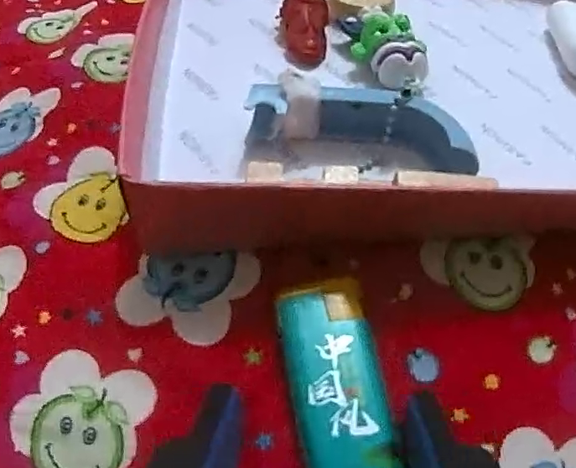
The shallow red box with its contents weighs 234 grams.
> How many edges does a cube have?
Twelve edges
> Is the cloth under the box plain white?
No, the cloth is red with a colourful pattern of smiling faces, flowers and stars.
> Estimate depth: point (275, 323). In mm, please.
Roughly 136 mm.
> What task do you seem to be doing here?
Picking up or placing a lighter near a box
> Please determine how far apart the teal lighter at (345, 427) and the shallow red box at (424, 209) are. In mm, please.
Roughly 58 mm in a straight line.
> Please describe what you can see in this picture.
A teal lighter with white Chinese characters sits between dark gripper fingers over a red smiley-patterned cloth, in front of a shallow red box holding a blue-grey plastic piece and other small items.
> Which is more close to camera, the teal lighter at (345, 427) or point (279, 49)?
The nearer one is the teal lighter at (345, 427).
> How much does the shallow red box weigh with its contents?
The box and its contents weigh 234 grams.
